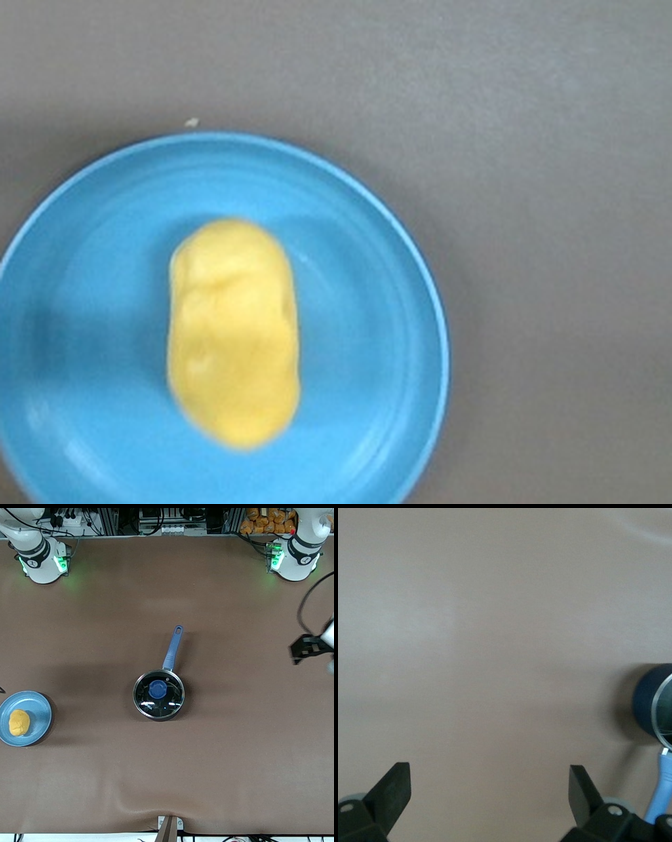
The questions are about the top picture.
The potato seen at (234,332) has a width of 0.05 m.
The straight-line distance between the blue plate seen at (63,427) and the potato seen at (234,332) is 0.10 m.
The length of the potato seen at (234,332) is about 0.09 m.
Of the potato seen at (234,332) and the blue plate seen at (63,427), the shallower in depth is the potato.
